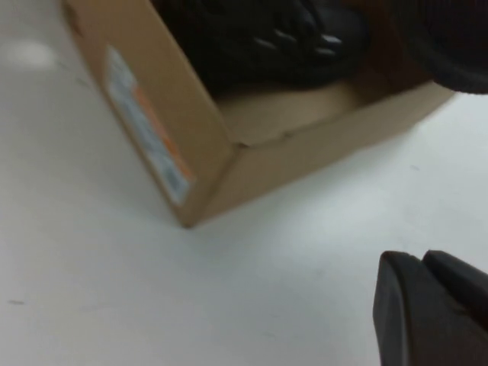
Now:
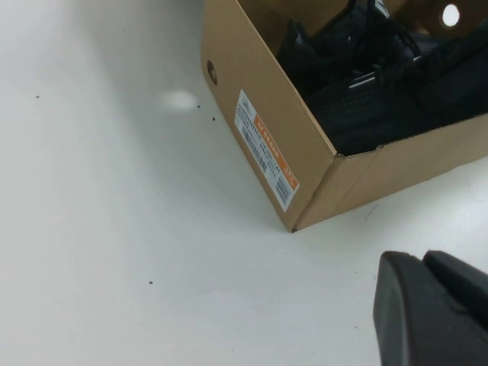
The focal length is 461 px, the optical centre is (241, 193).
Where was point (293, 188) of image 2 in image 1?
[188, 181]
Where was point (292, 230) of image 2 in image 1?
[187, 226]
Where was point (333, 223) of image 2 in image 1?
[233, 215]
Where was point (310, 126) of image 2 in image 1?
[207, 107]
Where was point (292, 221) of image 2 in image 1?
[187, 216]
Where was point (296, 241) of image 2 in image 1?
[193, 237]
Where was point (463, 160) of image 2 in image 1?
[368, 141]
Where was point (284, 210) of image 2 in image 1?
[178, 204]
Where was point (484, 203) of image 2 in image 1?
[387, 187]
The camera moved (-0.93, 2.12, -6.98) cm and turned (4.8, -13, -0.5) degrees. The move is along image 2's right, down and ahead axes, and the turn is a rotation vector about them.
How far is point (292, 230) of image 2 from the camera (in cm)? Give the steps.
Match in image 1: (187, 226)
Lens distortion: small
With the camera's turn undone = (187, 226) rotated by (-4.8, 13, 0.5) degrees = (292, 265)
Shift in y = 265 - 230 = 35 px
Pixels from centre = 265 - 193 = 72 px
Depth = (focal length · move down - pixels from centre · move ahead) / shift = (461 · 2.12 - 72 · (-6.98)) / 35 = (977.32 - (-502.56)) / 35 = 1479.88 / 35 = 42.3 cm
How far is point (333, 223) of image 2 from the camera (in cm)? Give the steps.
Match in image 1: (233, 215)
Lens distortion: small
With the camera's turn undone = (233, 215) rotated by (-4.8, 13, 0.5) degrees = (339, 255)
Shift in y = 255 - 223 = 32 px
Pixels from centre = 255 - 193 = 62 px
Depth = (focal length · move down - pixels from centre · move ahead) / shift = (461 · 2.12 - 62 · (-6.98)) / 32 = (977.32 - (-432.76)) / 32 = 1410.08 / 32 = 44.1 cm
